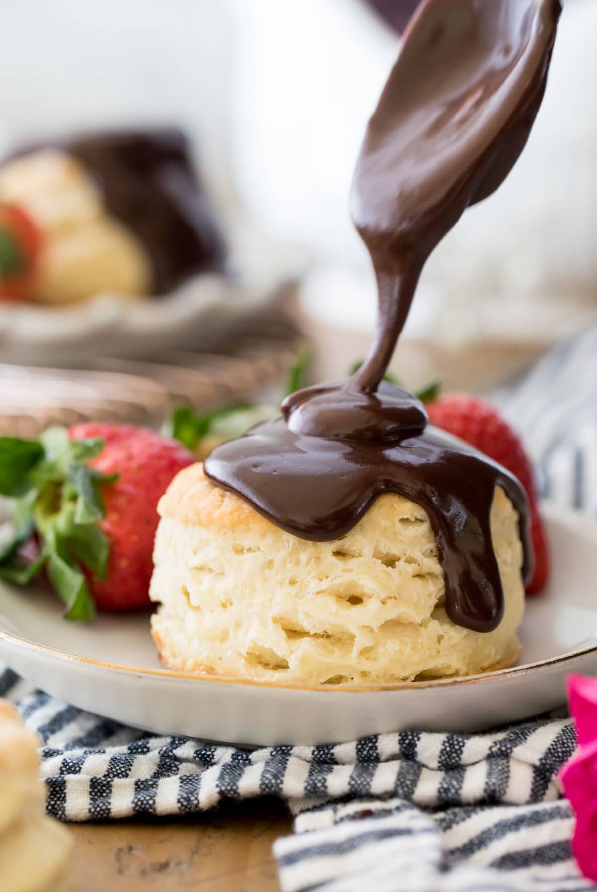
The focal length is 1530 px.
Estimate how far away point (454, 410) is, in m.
0.30
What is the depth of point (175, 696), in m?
0.23
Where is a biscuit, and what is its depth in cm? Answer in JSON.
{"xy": [318, 593], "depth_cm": 24.0}
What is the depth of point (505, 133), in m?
0.24
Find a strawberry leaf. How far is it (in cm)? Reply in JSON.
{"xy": [68, 583], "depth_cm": 27.5}
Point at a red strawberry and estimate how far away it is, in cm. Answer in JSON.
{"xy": [502, 452], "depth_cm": 29.7}
